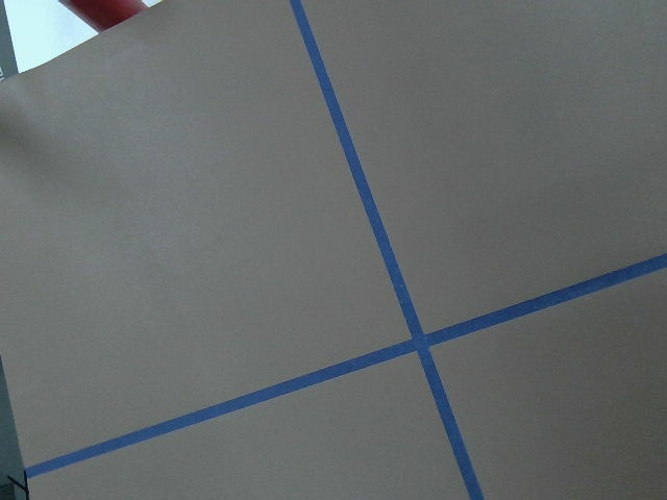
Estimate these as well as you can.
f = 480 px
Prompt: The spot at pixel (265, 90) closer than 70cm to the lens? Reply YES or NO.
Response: YES

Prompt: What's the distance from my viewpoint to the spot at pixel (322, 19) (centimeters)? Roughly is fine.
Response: 44cm

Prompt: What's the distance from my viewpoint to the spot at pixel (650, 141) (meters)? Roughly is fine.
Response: 0.37m

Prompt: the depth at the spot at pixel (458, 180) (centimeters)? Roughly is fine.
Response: 40cm

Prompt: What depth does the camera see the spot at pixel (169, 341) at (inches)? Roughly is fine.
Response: 17in

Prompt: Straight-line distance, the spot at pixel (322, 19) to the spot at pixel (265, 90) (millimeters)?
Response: 83mm

